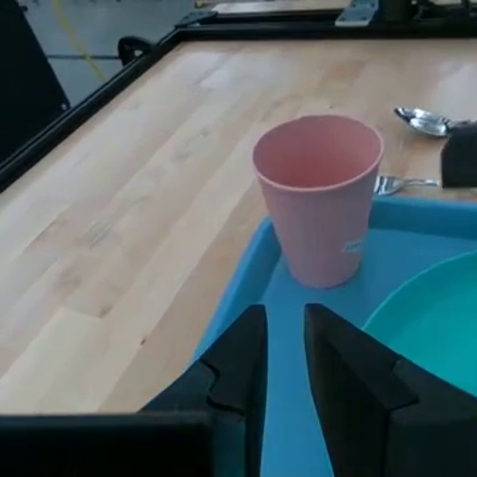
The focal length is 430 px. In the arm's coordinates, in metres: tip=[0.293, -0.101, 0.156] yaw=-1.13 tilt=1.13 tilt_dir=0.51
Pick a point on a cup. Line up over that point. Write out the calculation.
Cup: at (317, 199)
Going straight down, the gripper lands: below the picture
Gap right in the picture ~ 0.023 m
Gap up in the picture ~ 0.126 m
Picture right, in the arm's axes = (cos(yaw), sin(yaw)) = (cos(-1.13), sin(-1.13)) = (0.427, -0.904)
Picture up, in the arm's axes = (-sin(yaw), cos(yaw)) = (0.904, 0.427)
Move = gap right * picture right + gap up * picture up = 0.023 * (0.427, -0.904) + 0.126 * (0.904, 0.427) = (0.124, 0.033) m
Goal = tip + move = (0.293, -0.101) + (0.124, 0.033) = (0.417, -0.068) m
Length of the move = sqrt(0.124**2 + 0.033**2) = 0.128 m
Lined up before moving (within 0.02 m)? 0.128 >= 0.02, so no
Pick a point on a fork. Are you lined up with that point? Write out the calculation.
Fork: at (387, 184)
Going straight down, the gripper lands: below the picture
Gap right in the picture ~ 0.099 m
Gap up in the picture ~ 0.244 m
Picture right, in the arm's axes = (cos(yaw), sin(yaw)) = (cos(-1.13), sin(-1.13)) = (0.427, -0.904)
Picture up, in the arm's axes = (-sin(yaw), cos(yaw)) = (0.904, 0.427)
Move = gap right * picture right + gap up * picture up = 0.099 * (0.427, -0.904) + 0.244 * (0.904, 0.427) = (0.263, 0.015) m
Goal = tip + move = (0.293, -0.101) + (0.263, 0.015) = (0.556, -0.086) m
Length of the move = sqrt(0.263**2 + 0.015**2) = 0.263 m
Lined up (within 0.02 m)? 0.263 >= 0.02, so no
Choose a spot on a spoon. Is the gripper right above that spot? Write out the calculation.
Spoon: at (423, 122)
Going straight down, the gripper lands: below the picture
Gap right in the picture ~ 0.150 m
Gap up in the picture ~ 0.320 m
Picture right, in the arm's axes = (cos(yaw), sin(yaw)) = (cos(-1.13), sin(-1.13)) = (0.427, -0.904)
Picture up, in the arm's axes = (-sin(yaw), cos(yaw)) = (0.904, 0.427)
Move = gap right * picture right + gap up * picture up = 0.150 * (0.427, -0.904) + 0.320 * (0.904, 0.427) = (0.353, 0.001) m
Goal = tip + move = (0.293, -0.101) + (0.353, 0.001) = (0.646, -0.100) m
Length of the move = sqrt(0.353**2 + 0.001**2) = 0.353 m
Lined up (within 0.02 m)? 0.353 >= 0.02, so no
